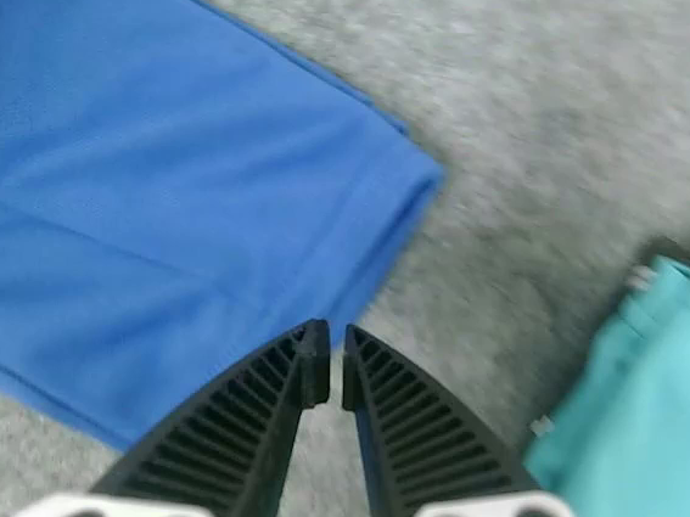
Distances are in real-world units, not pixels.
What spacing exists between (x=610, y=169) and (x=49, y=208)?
23.3 cm

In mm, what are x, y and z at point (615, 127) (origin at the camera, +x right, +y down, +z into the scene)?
(123, -60, 245)

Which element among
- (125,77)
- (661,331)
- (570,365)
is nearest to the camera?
(661,331)

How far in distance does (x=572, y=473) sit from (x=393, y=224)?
113 millimetres

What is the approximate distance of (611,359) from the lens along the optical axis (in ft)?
0.667

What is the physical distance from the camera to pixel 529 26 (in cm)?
24.1

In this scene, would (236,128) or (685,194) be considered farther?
(685,194)

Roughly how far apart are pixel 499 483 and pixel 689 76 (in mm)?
249

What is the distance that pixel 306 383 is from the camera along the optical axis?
122 millimetres

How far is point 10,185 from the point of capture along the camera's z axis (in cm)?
20.8

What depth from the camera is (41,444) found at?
206 millimetres

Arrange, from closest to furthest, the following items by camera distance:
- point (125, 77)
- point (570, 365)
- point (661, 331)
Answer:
1. point (661, 331)
2. point (125, 77)
3. point (570, 365)

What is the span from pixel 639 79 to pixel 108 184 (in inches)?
9.24

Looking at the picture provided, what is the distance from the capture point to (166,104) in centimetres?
21.7

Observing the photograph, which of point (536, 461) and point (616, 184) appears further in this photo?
point (616, 184)

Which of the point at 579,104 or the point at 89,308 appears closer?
the point at 89,308

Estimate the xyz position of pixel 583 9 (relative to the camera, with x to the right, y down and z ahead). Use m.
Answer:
(0.109, -0.114, 0.246)

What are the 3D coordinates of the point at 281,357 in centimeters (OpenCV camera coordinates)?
(-1.4, 2.1, 12.0)

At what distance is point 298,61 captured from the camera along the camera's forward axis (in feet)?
0.742

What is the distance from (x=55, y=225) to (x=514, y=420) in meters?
0.198

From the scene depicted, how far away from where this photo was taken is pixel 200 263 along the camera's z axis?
0.217 metres

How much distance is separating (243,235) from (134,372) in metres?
0.065

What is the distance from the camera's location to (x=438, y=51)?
235 millimetres
